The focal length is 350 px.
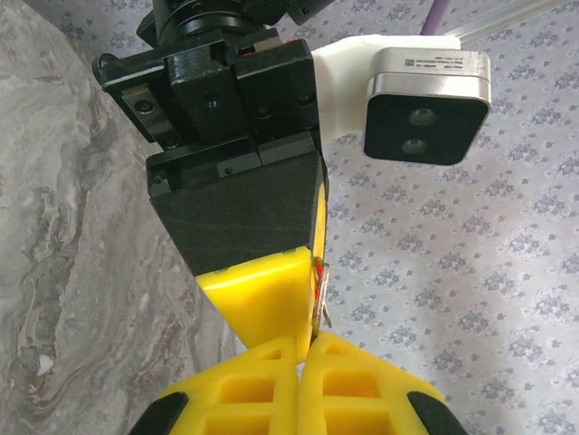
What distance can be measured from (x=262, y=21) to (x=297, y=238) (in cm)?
12.3

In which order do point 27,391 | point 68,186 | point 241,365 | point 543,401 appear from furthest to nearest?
point 543,401
point 68,186
point 27,391
point 241,365

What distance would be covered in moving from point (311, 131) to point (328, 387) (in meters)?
0.090

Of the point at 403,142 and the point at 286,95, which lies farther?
the point at 403,142

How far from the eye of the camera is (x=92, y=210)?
1.753ft

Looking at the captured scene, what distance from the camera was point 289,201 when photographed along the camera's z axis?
0.361 ft

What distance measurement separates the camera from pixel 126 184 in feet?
2.038

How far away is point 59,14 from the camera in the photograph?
0.621 meters

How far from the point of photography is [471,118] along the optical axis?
122 mm

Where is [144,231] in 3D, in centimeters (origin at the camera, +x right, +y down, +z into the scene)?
(-26.0, 2.4, 62.6)

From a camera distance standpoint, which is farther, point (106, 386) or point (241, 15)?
point (106, 386)

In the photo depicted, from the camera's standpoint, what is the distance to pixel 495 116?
2.447ft

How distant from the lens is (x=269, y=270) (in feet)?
0.332

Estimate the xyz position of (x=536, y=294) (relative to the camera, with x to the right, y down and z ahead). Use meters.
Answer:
(0.442, 0.138, 0.627)

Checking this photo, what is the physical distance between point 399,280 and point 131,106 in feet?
2.249

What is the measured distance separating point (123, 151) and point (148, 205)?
0.106m

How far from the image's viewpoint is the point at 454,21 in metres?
0.790

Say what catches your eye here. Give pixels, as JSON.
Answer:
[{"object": "keyring", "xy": [319, 290]}]
